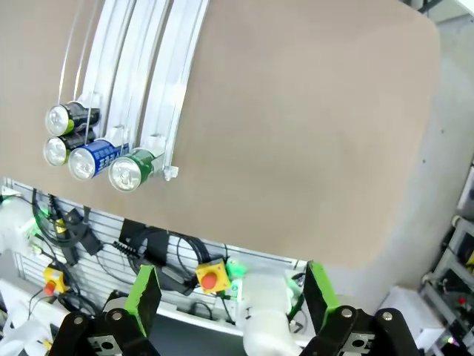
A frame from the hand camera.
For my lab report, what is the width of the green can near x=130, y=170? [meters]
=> 0.047
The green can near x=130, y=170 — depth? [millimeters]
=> 361
